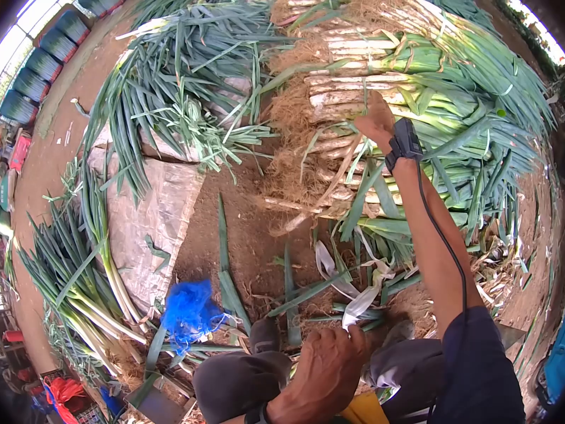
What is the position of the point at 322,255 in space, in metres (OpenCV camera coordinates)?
(0.125, 0.134, 0.660)

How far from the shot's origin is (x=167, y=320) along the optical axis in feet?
2.01

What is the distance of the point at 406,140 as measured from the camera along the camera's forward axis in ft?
0.90

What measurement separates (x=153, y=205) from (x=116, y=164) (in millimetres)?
348

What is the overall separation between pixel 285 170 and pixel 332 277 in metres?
0.35

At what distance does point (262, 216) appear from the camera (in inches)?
26.86

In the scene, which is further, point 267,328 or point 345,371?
point 267,328

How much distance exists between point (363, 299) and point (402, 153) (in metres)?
0.50

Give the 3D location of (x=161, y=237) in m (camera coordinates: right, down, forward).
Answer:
(-0.430, 0.089, 0.686)

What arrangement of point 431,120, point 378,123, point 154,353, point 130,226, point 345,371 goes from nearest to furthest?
1. point 345,371
2. point 378,123
3. point 431,120
4. point 154,353
5. point 130,226

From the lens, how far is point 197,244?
0.69 meters

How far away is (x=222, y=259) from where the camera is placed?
0.66 m

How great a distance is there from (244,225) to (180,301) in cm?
31.5

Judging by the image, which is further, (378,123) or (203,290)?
(203,290)

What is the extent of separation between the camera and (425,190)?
260 mm

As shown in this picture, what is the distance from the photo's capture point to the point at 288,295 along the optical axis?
63.9 cm

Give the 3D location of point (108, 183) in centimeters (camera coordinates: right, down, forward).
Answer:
(-73.6, -12.1, 70.1)

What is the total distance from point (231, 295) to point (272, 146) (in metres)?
0.51

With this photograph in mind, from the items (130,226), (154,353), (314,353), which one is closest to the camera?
(314,353)

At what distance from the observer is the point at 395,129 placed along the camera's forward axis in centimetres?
29.9

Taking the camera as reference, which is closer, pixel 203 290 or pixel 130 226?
pixel 203 290

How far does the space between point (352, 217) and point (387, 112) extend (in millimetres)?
311

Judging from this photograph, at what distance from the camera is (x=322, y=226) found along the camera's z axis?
0.68 meters
